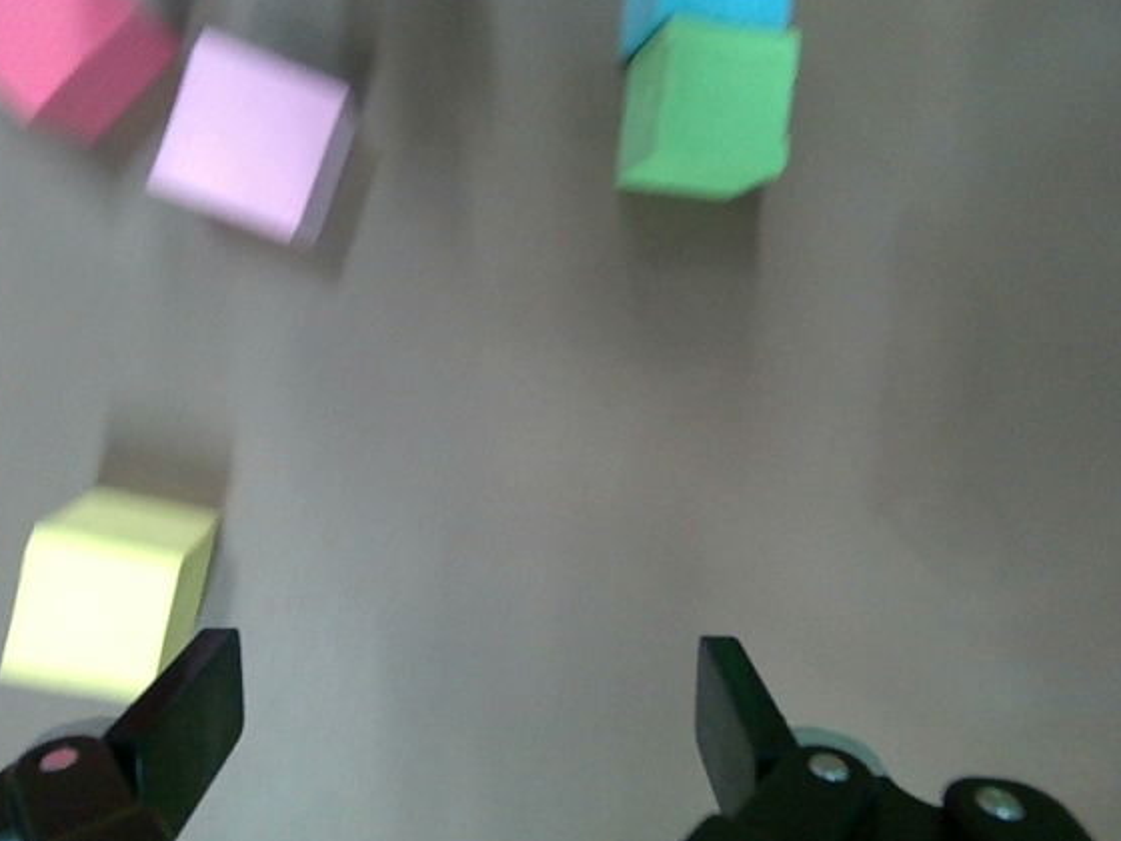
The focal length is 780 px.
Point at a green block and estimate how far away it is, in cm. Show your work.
Location: (707, 85)
Opposite edges: (626, 100), (789, 118)
Size in the image = sqrt((789 - 626)^2 + (118 - 100)^2) = 164 px
Physical size: about 7.5 cm
Distance = focal length * physical size / size in the image = 780 * 7.5 / 164 = 35.7 cm
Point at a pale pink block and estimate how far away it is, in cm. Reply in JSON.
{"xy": [255, 149], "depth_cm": 30.6}
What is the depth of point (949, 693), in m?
0.45
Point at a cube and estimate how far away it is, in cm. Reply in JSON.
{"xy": [19, 3], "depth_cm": 29.3}
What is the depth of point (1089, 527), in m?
0.45
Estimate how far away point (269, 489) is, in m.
0.38
